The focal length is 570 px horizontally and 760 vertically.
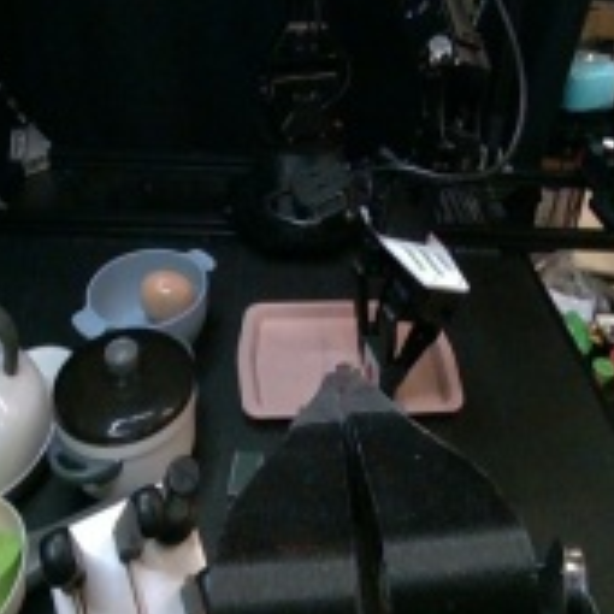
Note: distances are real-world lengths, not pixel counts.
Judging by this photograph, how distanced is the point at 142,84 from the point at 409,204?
0.615 meters

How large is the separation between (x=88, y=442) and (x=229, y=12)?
60.5cm

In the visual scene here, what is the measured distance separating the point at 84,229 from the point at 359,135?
42.8 cm

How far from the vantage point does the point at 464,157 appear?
48.7 cm

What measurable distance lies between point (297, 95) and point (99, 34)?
1.396ft

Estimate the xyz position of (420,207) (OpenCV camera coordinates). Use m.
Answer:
(0.097, -0.063, 0.479)

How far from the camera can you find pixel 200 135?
3.164 ft

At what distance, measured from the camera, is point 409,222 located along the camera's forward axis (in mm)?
484

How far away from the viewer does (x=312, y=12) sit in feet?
2.102

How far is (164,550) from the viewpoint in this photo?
1.156 feet

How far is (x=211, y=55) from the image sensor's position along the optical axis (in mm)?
913

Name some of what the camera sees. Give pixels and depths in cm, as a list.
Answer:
- black bowl [124, 391]: 48.0 cm

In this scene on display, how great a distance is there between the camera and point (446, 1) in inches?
19.17

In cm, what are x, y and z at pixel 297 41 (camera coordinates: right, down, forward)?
(-1.0, -22.7, 64.7)

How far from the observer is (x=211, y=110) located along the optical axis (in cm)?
94.6
